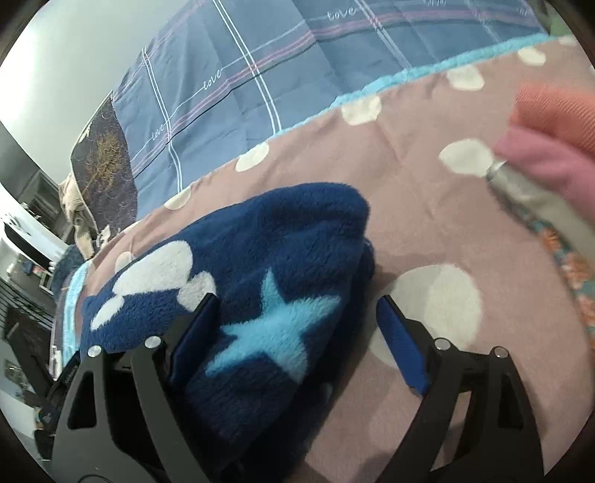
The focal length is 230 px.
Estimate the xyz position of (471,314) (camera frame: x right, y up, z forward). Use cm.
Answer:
(8.5, -3.8, 8.4)

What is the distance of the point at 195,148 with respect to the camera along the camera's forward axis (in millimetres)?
512

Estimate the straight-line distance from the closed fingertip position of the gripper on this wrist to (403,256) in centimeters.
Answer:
7.3

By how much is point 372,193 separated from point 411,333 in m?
0.155

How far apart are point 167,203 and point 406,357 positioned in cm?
49.5

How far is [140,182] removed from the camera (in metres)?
0.614

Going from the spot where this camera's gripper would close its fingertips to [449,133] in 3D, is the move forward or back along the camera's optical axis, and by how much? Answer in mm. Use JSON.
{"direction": "forward", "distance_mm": 69}

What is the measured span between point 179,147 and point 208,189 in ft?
0.860

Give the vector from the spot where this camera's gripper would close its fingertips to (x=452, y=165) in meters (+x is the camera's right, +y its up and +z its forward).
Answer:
(0.147, 0.105, 0.047)

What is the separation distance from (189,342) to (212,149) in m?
0.516

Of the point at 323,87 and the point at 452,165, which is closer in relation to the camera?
the point at 452,165

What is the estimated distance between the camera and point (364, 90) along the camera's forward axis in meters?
0.339

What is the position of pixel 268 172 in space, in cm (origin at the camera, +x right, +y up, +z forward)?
(-4.1, 9.0, 31.8)

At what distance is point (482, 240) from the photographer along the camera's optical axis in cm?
10.8

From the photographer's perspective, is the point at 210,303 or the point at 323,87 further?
the point at 323,87

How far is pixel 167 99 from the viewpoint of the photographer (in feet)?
1.617

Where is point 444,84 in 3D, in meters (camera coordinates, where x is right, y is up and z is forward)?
(0.224, 0.231, 0.238)

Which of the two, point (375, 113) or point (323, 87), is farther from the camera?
point (323, 87)

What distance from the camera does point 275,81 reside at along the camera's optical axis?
405 millimetres

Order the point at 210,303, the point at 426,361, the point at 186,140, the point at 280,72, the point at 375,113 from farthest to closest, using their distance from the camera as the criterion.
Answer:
1. the point at 186,140
2. the point at 280,72
3. the point at 375,113
4. the point at 210,303
5. the point at 426,361

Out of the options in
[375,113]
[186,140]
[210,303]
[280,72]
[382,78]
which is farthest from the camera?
[186,140]

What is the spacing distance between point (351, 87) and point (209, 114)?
0.335 metres

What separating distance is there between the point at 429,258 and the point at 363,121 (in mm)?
235

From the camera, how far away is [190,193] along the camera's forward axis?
0.420 m

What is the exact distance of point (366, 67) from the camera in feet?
1.133

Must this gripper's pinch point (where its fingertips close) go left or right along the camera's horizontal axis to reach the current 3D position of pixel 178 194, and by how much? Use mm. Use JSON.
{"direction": "left", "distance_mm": 254}

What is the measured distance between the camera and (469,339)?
0.254ft
